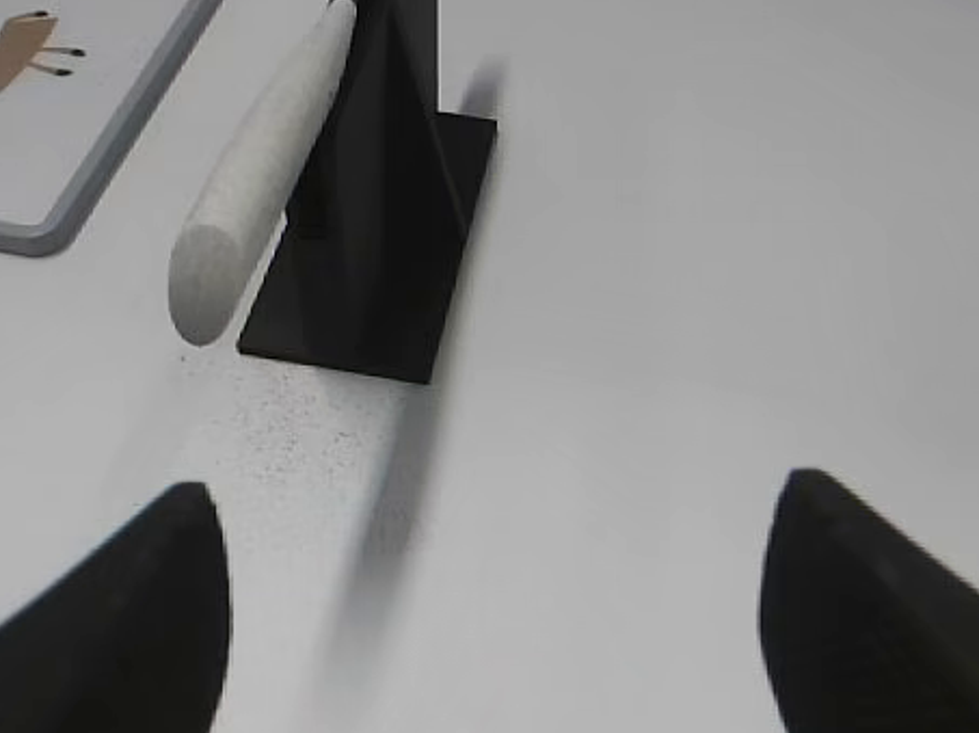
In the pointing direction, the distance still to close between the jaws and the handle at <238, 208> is 0.16 meters.
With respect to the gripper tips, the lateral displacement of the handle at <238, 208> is 0.06 meters left.
